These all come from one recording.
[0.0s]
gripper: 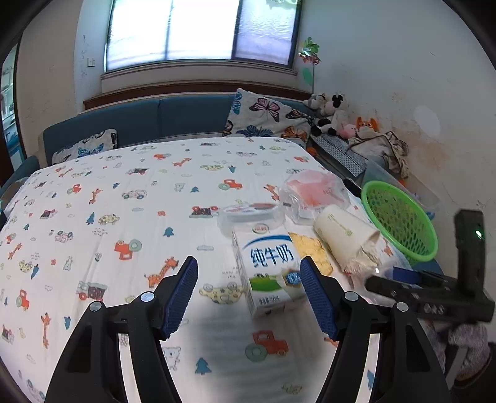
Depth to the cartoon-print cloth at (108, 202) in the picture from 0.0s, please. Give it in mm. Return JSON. {"result_mm": 291}
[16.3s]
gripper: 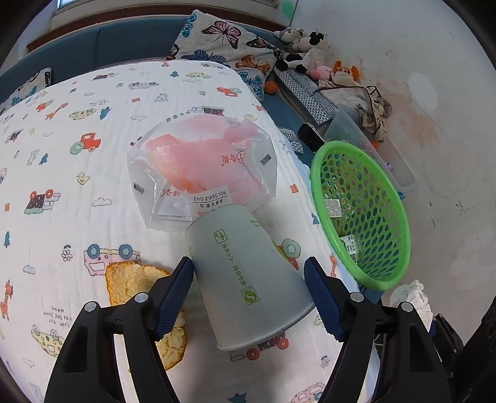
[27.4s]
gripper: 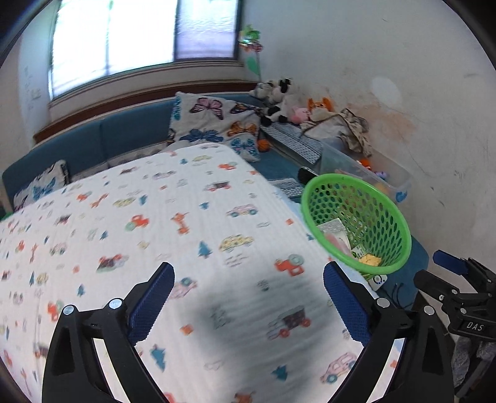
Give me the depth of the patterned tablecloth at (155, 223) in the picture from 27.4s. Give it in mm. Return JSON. {"result_mm": 295}
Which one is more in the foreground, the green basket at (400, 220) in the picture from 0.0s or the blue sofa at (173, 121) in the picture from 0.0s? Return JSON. {"result": "green basket"}
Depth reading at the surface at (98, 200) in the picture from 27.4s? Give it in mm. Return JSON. {"result_mm": 328}
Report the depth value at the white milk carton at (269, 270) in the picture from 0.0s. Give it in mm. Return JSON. {"result_mm": 186}
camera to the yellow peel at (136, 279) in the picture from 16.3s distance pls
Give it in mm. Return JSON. {"result_mm": 112}
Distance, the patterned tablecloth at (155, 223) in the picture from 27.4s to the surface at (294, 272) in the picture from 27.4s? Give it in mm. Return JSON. {"result_mm": 232}
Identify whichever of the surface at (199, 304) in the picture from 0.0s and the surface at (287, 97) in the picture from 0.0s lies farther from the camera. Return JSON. {"result": "surface at (287, 97) in the picture from 0.0s"}
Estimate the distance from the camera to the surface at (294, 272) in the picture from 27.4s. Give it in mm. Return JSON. {"result_mm": 244}
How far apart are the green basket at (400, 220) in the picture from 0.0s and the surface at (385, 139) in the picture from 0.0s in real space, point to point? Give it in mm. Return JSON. {"result_mm": 664}
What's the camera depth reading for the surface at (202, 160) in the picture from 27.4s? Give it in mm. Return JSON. {"result_mm": 464}
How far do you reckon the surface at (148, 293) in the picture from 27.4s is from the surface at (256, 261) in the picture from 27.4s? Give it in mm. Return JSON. {"result_mm": 192}
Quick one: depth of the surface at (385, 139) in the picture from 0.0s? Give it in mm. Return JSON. {"result_mm": 835}
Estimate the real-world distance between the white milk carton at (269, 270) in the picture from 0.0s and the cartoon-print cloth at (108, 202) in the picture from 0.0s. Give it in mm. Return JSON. {"result_mm": 312}
